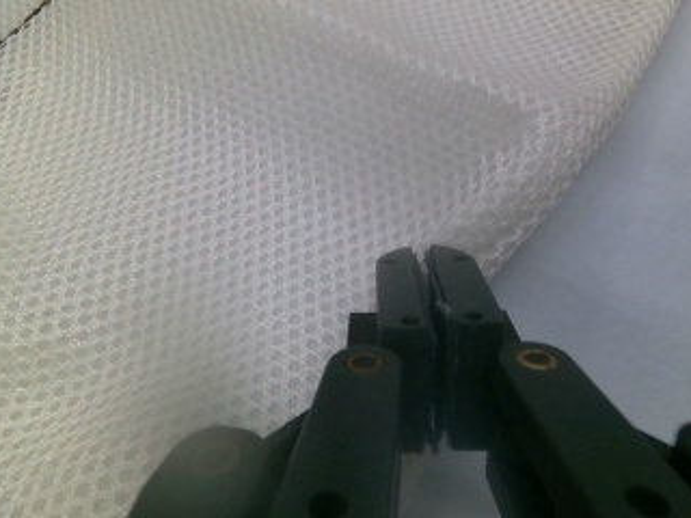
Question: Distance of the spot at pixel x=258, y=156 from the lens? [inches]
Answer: 5.5 inches

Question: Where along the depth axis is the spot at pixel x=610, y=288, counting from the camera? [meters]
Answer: 0.119 meters

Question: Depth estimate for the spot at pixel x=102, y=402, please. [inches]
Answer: 3.9 inches

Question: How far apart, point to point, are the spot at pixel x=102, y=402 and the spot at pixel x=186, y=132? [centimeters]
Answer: 8.2 centimeters

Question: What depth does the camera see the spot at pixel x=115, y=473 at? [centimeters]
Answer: 9.4 centimeters

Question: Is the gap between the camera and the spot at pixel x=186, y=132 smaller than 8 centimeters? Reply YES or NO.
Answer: NO

